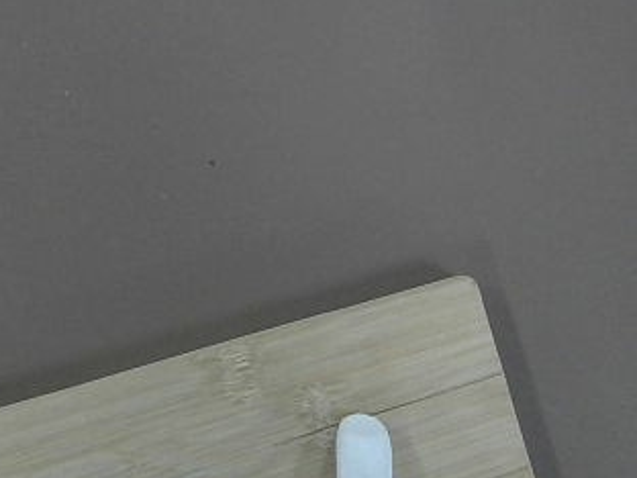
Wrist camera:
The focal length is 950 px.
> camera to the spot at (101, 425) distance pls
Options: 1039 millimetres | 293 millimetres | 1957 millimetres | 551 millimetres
293 millimetres
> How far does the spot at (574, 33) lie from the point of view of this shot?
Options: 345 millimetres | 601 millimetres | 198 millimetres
345 millimetres
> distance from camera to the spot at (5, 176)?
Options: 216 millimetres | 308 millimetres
308 millimetres
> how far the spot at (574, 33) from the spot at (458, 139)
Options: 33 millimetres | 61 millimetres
61 millimetres
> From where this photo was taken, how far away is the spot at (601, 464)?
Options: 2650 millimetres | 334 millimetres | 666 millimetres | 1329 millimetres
334 millimetres
